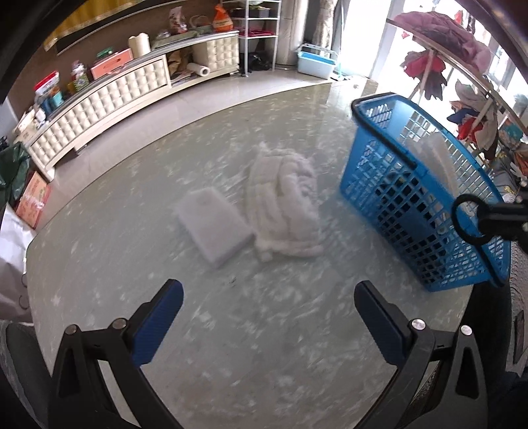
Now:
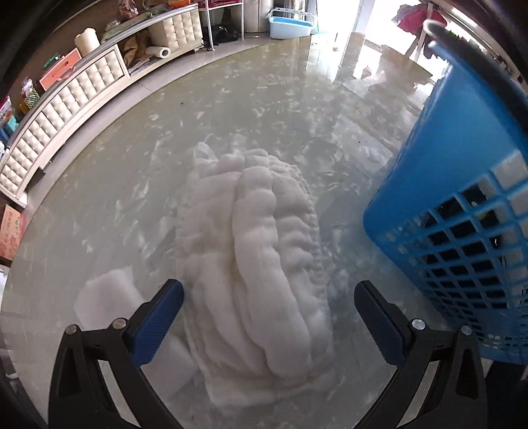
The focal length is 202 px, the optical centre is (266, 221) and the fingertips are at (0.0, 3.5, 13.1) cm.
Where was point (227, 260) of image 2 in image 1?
[275, 185]
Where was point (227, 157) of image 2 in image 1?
[277, 150]
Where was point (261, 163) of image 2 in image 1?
[293, 154]
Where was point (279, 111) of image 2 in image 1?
[301, 134]
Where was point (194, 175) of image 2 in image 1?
[259, 155]
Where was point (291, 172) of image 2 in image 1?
[306, 161]
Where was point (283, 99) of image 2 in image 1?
[304, 128]
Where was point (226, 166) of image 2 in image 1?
[276, 153]
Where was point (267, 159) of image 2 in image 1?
[295, 154]
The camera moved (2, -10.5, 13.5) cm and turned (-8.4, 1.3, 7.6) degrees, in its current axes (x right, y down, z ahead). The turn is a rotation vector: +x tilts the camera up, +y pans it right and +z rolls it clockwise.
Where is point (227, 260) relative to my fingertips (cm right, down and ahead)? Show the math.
Same point in image 1: (275, 185)
Lens distortion: small
Without the rotation = (275, 185) rotated by (8.4, -1.3, -7.6) degrees = (264, 153)
Disparity in y = 153 - 260 = -107 px
Pixels from centre = 153 - 221 = -68 px
Depth = (focal length * move down - pixels from centre * move ahead) / disparity = (202 * (-10.5) - (-68) * 13.5) / (-107) = (-2121 - (-918)) / (-107) = -1203 / (-107) = 11.2 cm
Right of the camera = (x - centre x) * depth / focal length = (227 - 266) * 11.2 / 202 = -2.2 cm
Down from the camera = (y - centre y) * depth / focal length = (260 - 221) * 11.2 / 202 = 2.2 cm
Offset = (right, down, depth) - fingertips = (-2.2, 2.2, 11.2) - (0.0, 3.5, 13.1) = (-2.2, -1.3, -1.9) cm
Would closing now pinch that exact spot? maybe
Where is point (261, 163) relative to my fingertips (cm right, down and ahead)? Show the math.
Same point in image 1: (293, 154)
Lens distortion: too large to triangulate
Estimated depth ~ 13.8 cm
Right of the camera = (x - centre x) * depth / focal length = (261 - 266) * 13.8 / 202 = -0.3 cm
Down from the camera = (y - centre y) * depth / focal length = (163 - 221) * 13.8 / 202 = -4.0 cm
Offset = (right, down, depth) - fingertips = (-0.3, -4.0, 13.8) - (0.0, 3.5, 13.1) = (-0.3, -7.5, 0.7) cm
Would closing now pinch that exact spot? no
